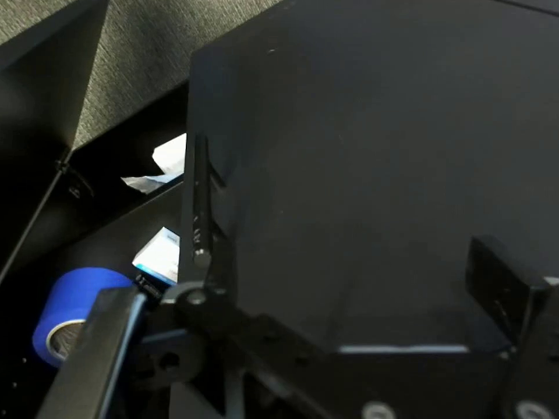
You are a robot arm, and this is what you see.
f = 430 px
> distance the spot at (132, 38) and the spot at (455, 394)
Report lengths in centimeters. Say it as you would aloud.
eighty-nine centimetres
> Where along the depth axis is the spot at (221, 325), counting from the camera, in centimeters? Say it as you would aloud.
ten centimetres
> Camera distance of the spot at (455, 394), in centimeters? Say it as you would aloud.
eight centimetres
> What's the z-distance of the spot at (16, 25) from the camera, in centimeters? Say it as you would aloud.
eighty centimetres
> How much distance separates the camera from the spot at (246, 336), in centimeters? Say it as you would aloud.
nine centimetres
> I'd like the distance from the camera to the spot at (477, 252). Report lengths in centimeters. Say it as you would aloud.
sixteen centimetres
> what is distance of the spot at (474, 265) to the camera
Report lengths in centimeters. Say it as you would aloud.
sixteen centimetres
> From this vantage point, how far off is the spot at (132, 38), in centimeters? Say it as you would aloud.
eighty-three centimetres
